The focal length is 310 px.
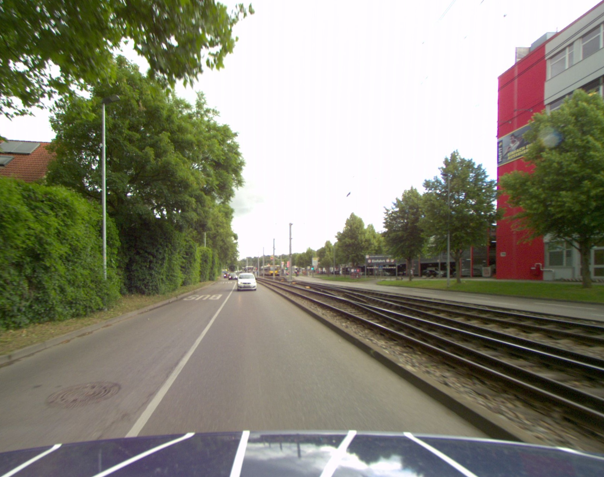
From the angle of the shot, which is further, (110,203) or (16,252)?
(110,203)

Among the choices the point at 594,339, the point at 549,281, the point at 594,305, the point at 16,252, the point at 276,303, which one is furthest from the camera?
the point at 549,281

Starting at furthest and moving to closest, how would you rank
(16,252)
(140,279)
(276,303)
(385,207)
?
(385,207)
(140,279)
(276,303)
(16,252)

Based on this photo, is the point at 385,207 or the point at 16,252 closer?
the point at 16,252

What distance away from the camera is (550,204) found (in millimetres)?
23035

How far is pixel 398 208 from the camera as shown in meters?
43.0

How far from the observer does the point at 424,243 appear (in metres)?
41.6

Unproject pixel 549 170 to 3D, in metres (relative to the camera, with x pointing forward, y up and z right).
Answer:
(22.40, 3.85, 14.35)

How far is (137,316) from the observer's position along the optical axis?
36.8 feet

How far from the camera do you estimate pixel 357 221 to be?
205 feet

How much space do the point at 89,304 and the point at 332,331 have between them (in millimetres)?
7895

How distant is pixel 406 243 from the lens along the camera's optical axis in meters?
41.9

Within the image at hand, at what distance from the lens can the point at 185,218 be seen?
15051 mm

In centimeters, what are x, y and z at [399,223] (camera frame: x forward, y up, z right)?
(4291, 164, 1163)

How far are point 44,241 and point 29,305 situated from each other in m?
1.69

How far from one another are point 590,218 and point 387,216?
22397 mm

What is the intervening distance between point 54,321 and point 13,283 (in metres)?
1.66

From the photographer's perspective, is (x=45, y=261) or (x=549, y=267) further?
(x=549, y=267)

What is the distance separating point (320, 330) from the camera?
8407mm

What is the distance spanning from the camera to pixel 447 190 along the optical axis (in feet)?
114

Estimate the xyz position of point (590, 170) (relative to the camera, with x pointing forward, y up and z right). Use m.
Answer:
(21.52, 3.60, 15.76)

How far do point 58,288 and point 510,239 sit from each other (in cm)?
4127

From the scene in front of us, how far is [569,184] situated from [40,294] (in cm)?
2717
